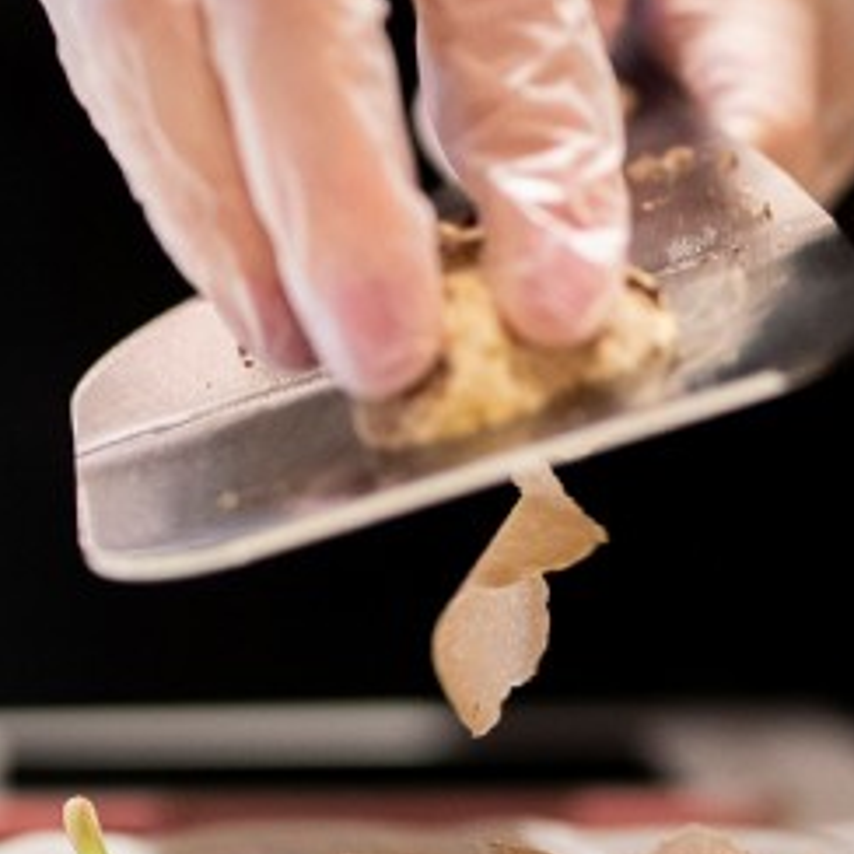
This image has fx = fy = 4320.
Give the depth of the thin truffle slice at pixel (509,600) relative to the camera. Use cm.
58.1
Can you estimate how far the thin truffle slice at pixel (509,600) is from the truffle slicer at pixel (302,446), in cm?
5.1
